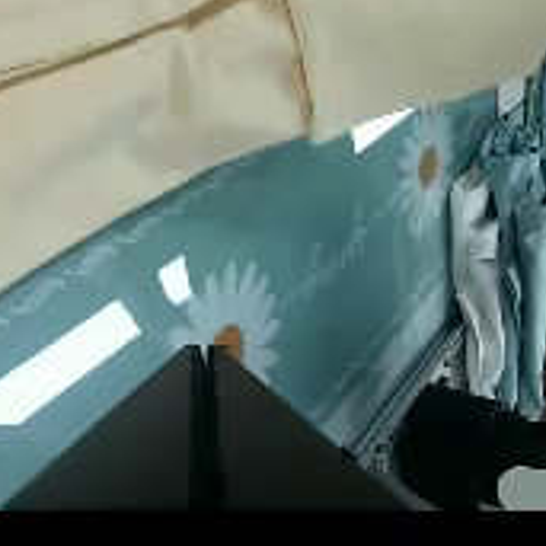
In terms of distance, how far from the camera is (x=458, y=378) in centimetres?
80.0

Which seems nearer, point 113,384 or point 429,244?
point 113,384

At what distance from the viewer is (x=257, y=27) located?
41.1 cm

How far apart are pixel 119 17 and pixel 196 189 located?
0.112 metres

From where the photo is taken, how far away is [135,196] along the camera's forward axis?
389 millimetres

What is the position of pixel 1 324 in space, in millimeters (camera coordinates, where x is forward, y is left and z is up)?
(334, 121, -23)

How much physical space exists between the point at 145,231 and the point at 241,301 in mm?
103

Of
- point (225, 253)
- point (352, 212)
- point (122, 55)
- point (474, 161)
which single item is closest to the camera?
point (122, 55)

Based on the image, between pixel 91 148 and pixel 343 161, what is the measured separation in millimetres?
256

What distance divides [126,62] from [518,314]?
1.837ft

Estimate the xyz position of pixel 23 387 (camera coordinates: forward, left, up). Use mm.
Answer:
(350, 116, -54)

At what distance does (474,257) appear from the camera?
0.759m

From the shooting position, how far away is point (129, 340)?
1.333 feet

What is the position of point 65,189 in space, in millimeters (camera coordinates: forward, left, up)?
(351, 97, 39)

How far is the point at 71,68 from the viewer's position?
13.35 inches

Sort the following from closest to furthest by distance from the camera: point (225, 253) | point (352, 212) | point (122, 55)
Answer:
point (122, 55) < point (225, 253) < point (352, 212)

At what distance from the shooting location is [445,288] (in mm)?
775

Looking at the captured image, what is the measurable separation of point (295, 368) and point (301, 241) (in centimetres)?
9.3

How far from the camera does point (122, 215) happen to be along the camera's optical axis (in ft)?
1.263

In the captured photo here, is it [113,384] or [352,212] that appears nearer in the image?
[113,384]

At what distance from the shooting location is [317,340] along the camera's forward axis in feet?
1.890

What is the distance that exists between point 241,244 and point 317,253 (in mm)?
95

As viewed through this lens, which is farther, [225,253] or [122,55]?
[225,253]
